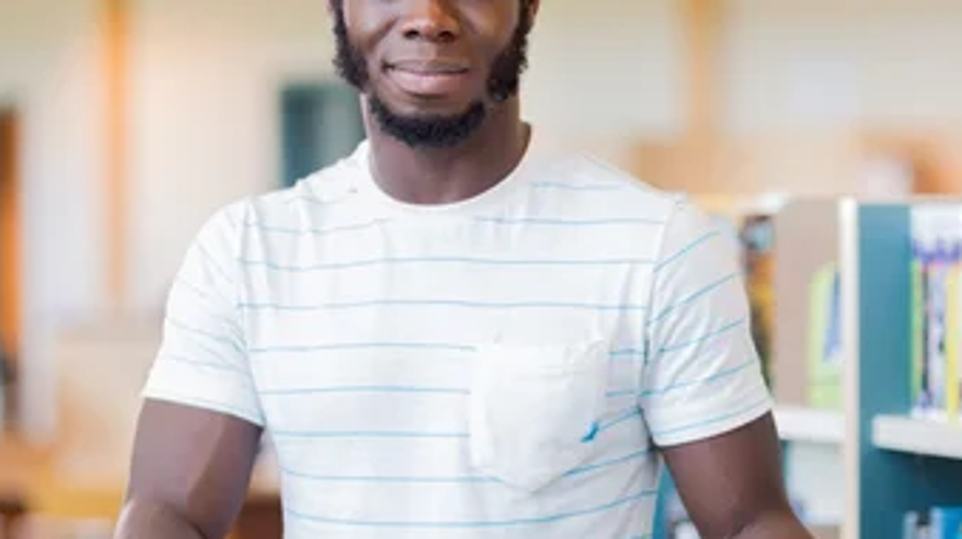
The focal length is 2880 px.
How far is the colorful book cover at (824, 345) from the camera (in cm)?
437.1
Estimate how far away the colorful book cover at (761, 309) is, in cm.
450.8
